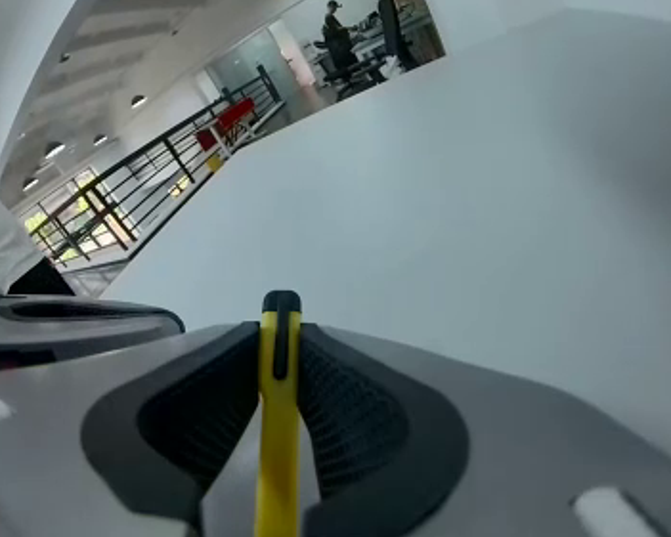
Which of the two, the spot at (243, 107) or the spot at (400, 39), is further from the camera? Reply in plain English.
The spot at (243, 107) is the more distant one.
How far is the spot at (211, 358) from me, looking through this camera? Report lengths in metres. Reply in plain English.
0.080 metres.
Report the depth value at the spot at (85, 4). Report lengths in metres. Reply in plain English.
It's 0.942 metres away.
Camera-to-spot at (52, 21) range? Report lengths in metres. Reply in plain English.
The spot at (52, 21) sits about 0.975 metres away.
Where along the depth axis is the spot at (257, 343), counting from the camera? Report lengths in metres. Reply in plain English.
Around 0.104 metres.
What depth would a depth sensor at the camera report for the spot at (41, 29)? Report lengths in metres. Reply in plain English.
It's 1.001 metres away.
